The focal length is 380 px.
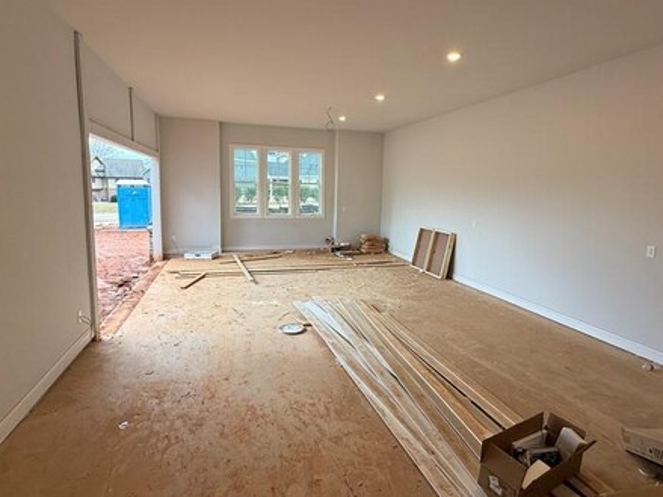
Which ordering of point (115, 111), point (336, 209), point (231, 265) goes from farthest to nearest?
point (336, 209) > point (231, 265) > point (115, 111)

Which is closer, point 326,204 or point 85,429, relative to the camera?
point 85,429

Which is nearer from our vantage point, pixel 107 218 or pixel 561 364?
pixel 561 364

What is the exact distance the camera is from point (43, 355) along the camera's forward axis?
8.86ft

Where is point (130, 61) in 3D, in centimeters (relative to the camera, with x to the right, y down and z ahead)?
(-201, -190, 391)

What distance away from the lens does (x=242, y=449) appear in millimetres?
2152

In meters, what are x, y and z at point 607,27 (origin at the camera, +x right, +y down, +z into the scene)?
(2.11, -1.68, 2.70)

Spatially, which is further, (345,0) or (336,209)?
(336,209)

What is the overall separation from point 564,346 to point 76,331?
4249 millimetres

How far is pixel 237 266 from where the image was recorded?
21.7 feet

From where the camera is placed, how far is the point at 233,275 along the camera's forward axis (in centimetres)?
605

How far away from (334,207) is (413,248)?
2083mm

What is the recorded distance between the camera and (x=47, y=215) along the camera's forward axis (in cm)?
271

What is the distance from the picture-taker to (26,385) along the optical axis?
8.17ft

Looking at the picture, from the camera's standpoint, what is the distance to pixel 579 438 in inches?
71.6

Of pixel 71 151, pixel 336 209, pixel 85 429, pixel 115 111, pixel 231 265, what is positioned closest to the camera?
pixel 85 429

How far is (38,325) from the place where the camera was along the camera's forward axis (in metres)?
2.63

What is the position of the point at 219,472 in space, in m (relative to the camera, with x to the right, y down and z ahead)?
(-0.55, 1.12, 1.99)

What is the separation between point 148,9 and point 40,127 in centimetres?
110

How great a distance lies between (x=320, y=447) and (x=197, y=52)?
350 cm

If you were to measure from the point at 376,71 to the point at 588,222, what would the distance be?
2703 mm

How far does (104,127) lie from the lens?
12.9 ft

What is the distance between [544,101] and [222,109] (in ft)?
15.7
